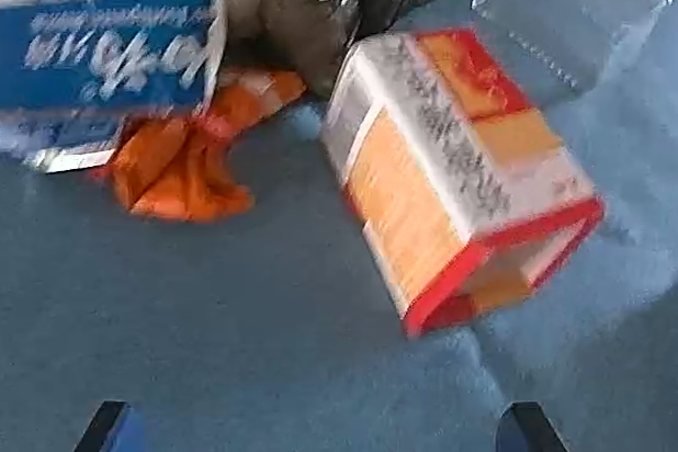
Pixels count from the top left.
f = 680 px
Would the test x > width / 2 evaluate to true for the red-and-yellow box at 472,203?

yes

If the camera swivels sideways, in which direction, left or right, is the red-and-yellow box at 472,203 lost before it is ever centred?

left

